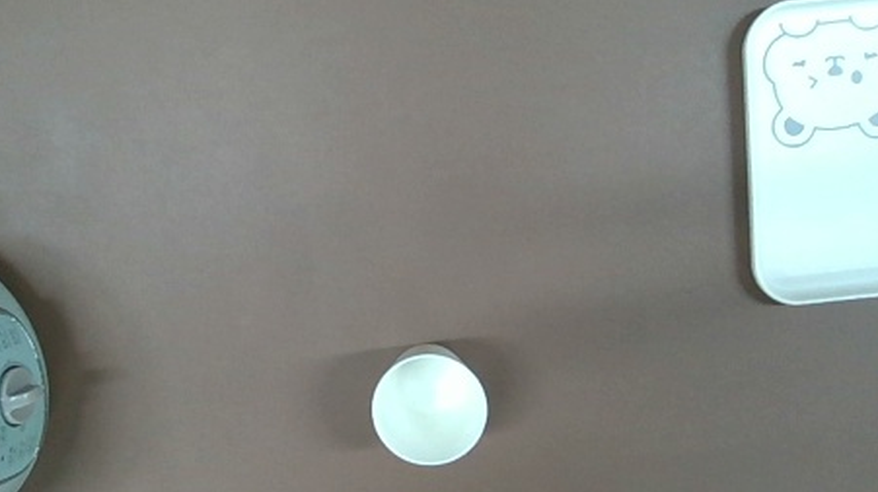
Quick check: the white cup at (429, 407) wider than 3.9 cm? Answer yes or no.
yes
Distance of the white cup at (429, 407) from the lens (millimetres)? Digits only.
535
